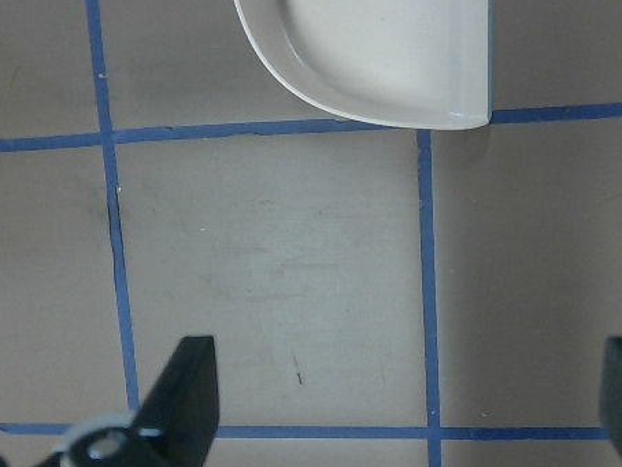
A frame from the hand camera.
Measure the straight-line distance from the point at <52, 52> to the point at <378, 6>. Answer in inches. Return JSON. -> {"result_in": 9.8}
Not the pixel distance, the real one: how far is the point at <503, 317> from the point at <151, 203>? Answer in inches. Return JSON. -> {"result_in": 10.9}
Find the distance between the point at <463, 107> and the camera. Answer in inches. Return JSON. -> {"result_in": 17.4}
Range to the point at <215, 248>? Answer in inches. Return JSON. -> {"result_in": 19.2}
what depth is the point at <503, 317> at
Answer in inches. Return JSON. -> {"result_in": 18.1}
How much distance separates the camera from the point at <378, 6>? Answer in inches. Return JSON. -> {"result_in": 17.7}
